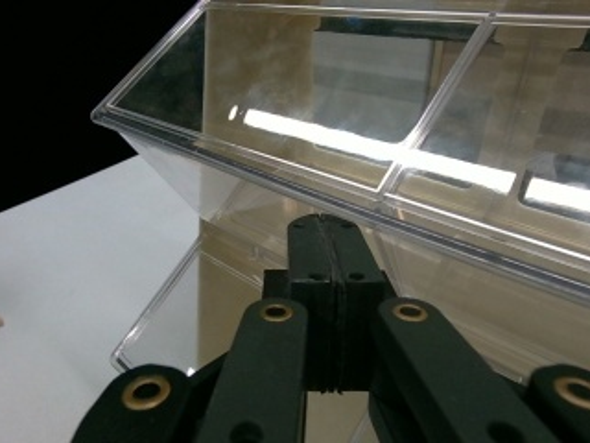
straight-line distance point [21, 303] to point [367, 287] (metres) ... 0.392
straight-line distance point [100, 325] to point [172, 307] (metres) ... 0.150
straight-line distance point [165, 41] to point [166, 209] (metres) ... 0.334
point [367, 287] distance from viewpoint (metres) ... 0.082
